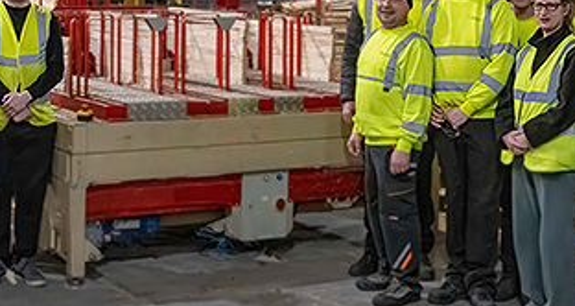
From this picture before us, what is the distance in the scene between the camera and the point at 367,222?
7.92 meters

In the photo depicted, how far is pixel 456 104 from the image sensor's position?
736 centimetres

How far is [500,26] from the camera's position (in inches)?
286

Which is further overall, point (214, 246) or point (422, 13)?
point (214, 246)

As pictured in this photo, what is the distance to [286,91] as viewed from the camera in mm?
8646

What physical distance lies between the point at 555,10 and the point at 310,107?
2.34 m

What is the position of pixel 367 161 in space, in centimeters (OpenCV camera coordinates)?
(49, 5, 757)

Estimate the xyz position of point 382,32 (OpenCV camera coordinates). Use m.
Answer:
(0.57, -0.73, 7.39)

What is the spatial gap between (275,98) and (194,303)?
5.29ft

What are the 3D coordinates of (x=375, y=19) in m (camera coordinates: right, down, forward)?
(0.55, -0.85, 7.80)

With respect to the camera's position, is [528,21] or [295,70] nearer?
[528,21]

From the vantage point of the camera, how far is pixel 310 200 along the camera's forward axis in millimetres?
8601

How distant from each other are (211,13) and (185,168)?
6.34 ft

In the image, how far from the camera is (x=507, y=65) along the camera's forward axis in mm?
7186

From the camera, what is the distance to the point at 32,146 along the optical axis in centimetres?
759

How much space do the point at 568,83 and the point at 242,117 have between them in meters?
2.39

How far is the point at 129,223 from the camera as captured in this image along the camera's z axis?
26.8 ft

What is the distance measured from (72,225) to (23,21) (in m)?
1.31

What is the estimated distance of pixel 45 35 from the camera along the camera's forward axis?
7533mm

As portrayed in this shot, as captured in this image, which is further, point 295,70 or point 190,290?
point 295,70

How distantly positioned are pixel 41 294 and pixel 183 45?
1989 mm
